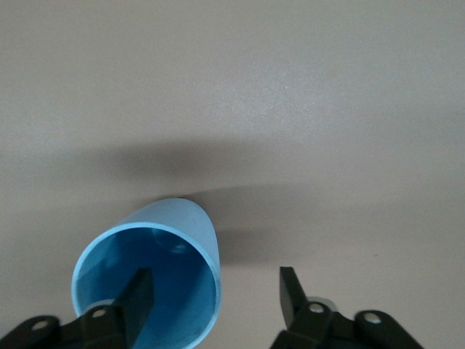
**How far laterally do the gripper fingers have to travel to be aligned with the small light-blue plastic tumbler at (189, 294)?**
2 cm left

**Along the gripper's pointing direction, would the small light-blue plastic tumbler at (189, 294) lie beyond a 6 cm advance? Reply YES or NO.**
NO

